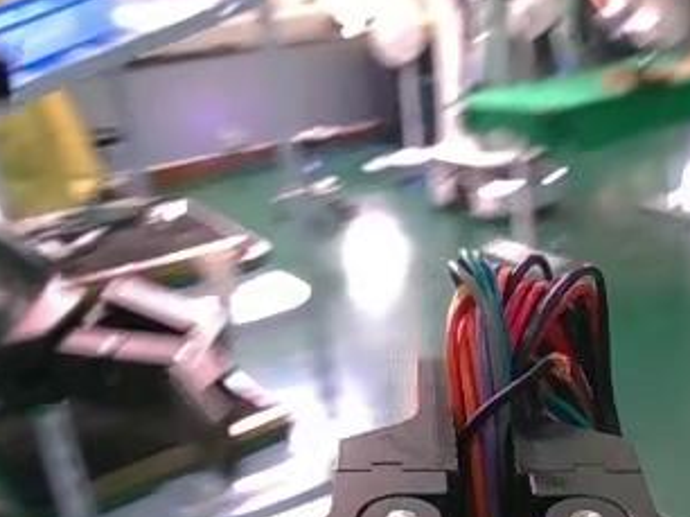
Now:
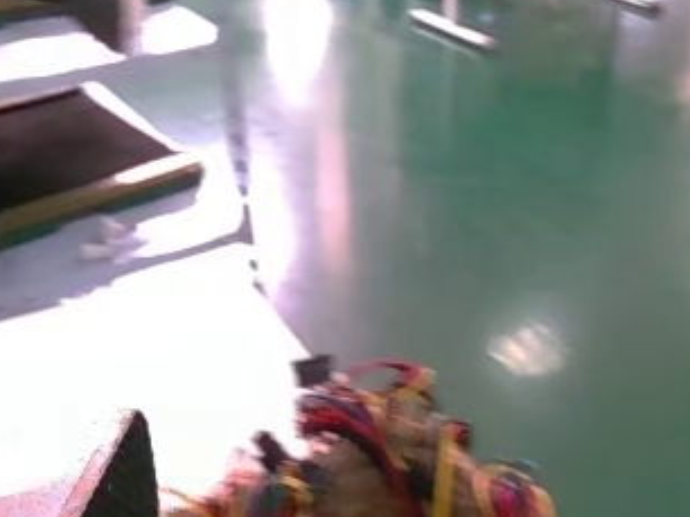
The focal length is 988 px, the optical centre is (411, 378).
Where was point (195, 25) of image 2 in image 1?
[285, 286]
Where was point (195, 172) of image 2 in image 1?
[284, 425]
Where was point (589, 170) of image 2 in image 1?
[674, 386]
